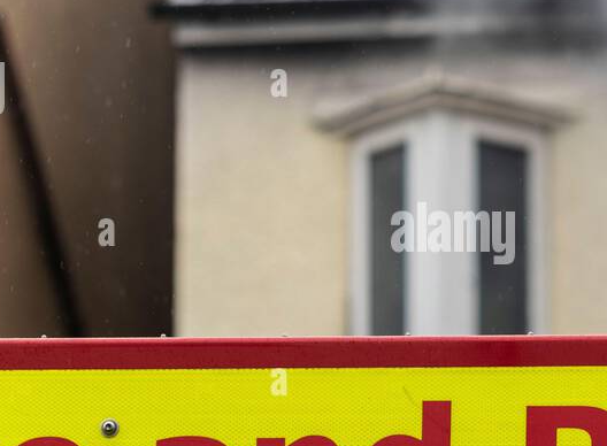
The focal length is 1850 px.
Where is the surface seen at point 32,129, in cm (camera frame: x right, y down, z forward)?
(-164, -57, 1146)

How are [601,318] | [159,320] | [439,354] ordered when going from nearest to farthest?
[439,354] < [601,318] < [159,320]

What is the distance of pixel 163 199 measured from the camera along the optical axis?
13.7 m

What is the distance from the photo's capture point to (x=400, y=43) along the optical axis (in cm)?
1101

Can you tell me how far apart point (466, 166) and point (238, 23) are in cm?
161

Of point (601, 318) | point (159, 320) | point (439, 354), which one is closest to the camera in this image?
point (439, 354)

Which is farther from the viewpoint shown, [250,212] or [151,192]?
[151,192]

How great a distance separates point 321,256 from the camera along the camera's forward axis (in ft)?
36.0

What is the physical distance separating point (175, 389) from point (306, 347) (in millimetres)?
286

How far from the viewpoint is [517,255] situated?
10.8 m

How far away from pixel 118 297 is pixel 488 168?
3.34 metres

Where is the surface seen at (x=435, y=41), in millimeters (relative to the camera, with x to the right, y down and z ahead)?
(776, -1068, 10938)

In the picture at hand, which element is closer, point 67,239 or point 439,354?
point 439,354

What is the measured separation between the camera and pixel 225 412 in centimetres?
384

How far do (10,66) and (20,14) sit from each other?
387 mm

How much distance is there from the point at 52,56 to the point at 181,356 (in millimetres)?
8268

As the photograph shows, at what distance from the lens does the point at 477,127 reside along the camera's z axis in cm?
1092

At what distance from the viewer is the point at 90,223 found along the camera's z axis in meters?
12.6

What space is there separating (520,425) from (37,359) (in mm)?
1019

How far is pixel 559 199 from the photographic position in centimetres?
1087

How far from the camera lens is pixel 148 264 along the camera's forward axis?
44.6ft

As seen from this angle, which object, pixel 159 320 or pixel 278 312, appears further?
pixel 159 320

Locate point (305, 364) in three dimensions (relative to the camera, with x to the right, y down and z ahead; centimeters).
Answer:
(0, 29, 383)
